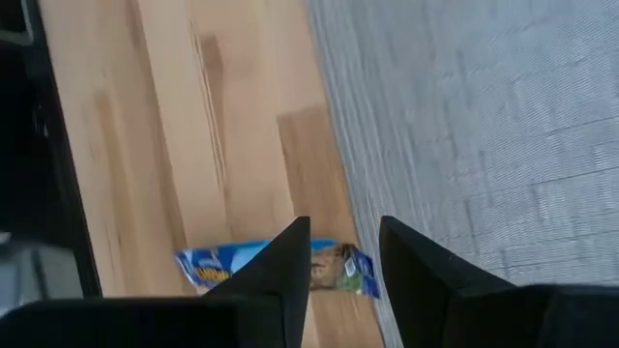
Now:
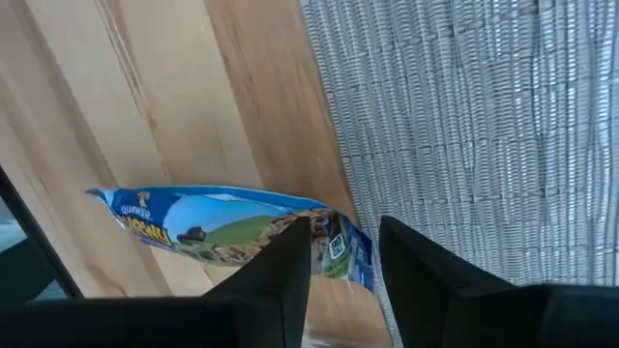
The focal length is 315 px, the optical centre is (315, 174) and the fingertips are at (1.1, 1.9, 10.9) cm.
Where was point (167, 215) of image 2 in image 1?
[232, 262]
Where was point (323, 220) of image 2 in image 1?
[340, 250]
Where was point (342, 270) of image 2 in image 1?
[356, 285]
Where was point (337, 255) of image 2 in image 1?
[351, 273]
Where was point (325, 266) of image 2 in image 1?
[344, 282]
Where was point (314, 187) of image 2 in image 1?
[334, 231]
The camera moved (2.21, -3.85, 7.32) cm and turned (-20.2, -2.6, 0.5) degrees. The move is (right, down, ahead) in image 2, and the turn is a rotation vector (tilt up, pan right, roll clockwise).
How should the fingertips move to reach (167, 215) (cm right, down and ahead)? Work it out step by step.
Match in image 1: (232, 262)
Lens distortion: small
With the camera's turn undone = (232, 262) rotated by (20.2, 2.6, -0.5) degrees = (250, 149)
Disparity in x = 250 - 167 = 83 px
Pixels from centre = 250 - 315 = -65 px
Depth = (focal length * move right - pixels from centre * move ahead) / disparity = (315 * 2.21 - (-65) * 7.32) / 83 = (696.15 - (-475.8)) / 83 = 1171.95 / 83 = 14.1 cm
Right of the camera = (x - centre x) * depth / focal length = (167 - 315) * 14.1 / 315 = -6.6 cm
Down from the camera = (y - centre y) * depth / focal length = (215 - 174) * 14.1 / 315 = 1.8 cm
Offset = (right, down, depth) - fingertips = (-6.6, 1.8, 14.1) - (1.1, 1.9, 10.9) = (-7.7, -0.1, 3.2) cm
Between the fingers? no
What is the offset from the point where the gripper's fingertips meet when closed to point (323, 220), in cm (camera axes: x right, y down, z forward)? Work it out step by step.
Match in image 1: (340, 250)
Lens distortion: small
With the camera's turn undone = (340, 250) rotated by (20.2, 2.6, -0.5) degrees = (354, 137)
Disparity in y = 137 - 220 = -83 px
Pixels from centre = 137 - 174 = -37 px
Depth = (focal length * move down - pixels from centre * move ahead) / disparity = (315 * (-3.85) - (-37) * 7.32) / (-83) = (-1212.75 - (-270.84)) / (-83) = -941.91 / (-83) = 11.3 cm
Right of the camera = (x - centre x) * depth / focal length = (323 - 315) * 11.3 / 315 = 0.3 cm
Down from the camera = (y - centre y) * depth / focal length = (220 - 174) * 11.3 / 315 = 1.7 cm
Offset = (right, down, depth) - fingertips = (0.3, 1.7, 11.3) - (1.1, 1.9, 10.9) = (-0.8, -0.2, 0.4) cm
Between the fingers? yes
